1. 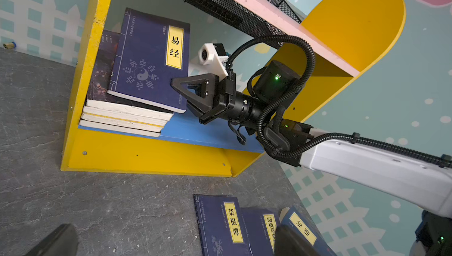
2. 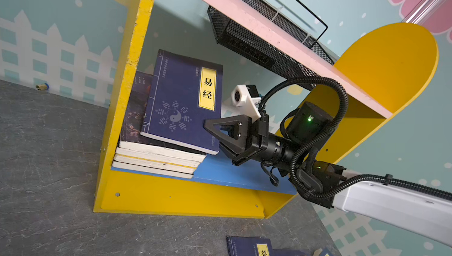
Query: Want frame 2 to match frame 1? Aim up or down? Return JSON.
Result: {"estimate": "down"}
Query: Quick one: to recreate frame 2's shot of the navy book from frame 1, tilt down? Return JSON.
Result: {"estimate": "no"}
